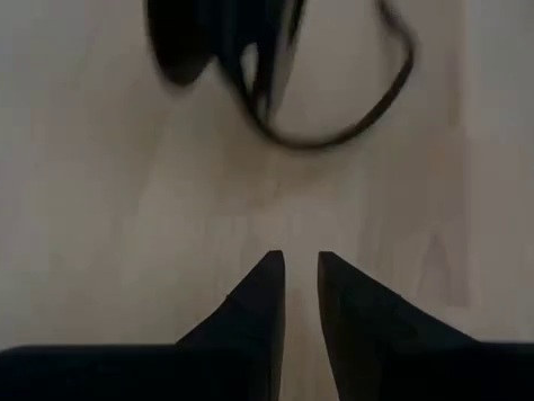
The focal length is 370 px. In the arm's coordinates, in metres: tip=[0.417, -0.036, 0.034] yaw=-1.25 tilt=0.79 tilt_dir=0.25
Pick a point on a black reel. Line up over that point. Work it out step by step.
Black reel: pixel (201, 28)
Spot straight below the gripper: (288, 291)
Offset right in the picture ~ -0.032 m
Offset up in the picture ~ 0.061 m
Picture right, in the arm's axes = (cos(yaw), sin(yaw)) = (cos(-1.25), sin(-1.25)) = (0.315, -0.949)
Picture up, in the arm's axes = (-sin(yaw), cos(yaw)) = (0.949, 0.315)
Move = offset right * picture right + offset up * picture up = -0.032 * (0.315, -0.949) + 0.061 * (0.949, 0.315) = (0.048, 0.050) m
New position = tip + move = (0.417, -0.036) + (0.048, 0.050) = (0.465, 0.014) m
Distance to move = sqrt(0.048**2 + 0.050**2) = 0.069 m
Lined up before moving (within 0.02 m)? 0.069 >= 0.02, so no
